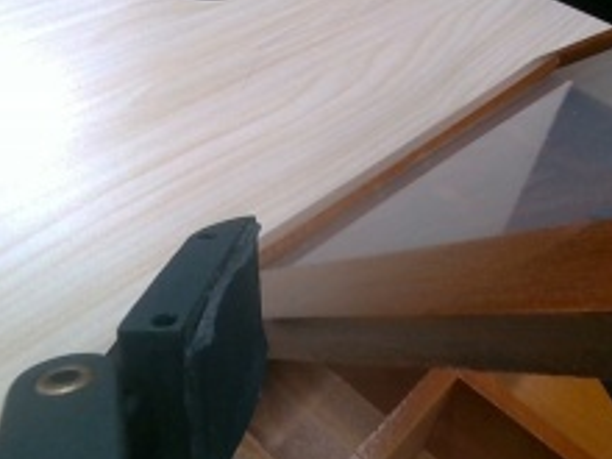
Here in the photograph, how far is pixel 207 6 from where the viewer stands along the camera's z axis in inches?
17.12

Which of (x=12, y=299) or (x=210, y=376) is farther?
(x=12, y=299)

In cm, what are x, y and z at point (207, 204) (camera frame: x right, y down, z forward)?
(-4.6, -1.2, 29.4)

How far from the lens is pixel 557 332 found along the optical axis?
0.230 ft

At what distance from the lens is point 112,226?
27.8 cm

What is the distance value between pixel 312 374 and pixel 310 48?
251mm

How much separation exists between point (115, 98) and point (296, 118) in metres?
0.101

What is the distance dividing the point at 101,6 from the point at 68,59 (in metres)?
0.070

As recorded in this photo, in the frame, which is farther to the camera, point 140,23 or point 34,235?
point 140,23

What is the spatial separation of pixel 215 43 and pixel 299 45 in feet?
0.182

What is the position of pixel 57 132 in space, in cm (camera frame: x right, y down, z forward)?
(-12.7, -5.0, 32.0)

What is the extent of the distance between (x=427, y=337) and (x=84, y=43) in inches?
14.09

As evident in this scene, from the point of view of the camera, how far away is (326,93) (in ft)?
1.229

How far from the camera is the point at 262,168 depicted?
0.317m

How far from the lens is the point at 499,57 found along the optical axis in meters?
0.437

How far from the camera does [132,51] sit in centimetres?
38.2

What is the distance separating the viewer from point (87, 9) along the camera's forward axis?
41.1 centimetres

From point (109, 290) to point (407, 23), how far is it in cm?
31.6

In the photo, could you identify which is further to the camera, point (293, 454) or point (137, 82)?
point (137, 82)

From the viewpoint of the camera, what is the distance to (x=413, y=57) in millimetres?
420

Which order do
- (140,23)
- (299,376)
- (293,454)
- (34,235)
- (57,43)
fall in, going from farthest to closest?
1. (140,23)
2. (57,43)
3. (34,235)
4. (299,376)
5. (293,454)

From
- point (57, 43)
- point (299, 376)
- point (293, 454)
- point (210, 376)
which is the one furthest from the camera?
point (57, 43)

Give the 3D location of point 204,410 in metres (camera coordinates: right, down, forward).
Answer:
(-0.012, 0.023, 0.077)
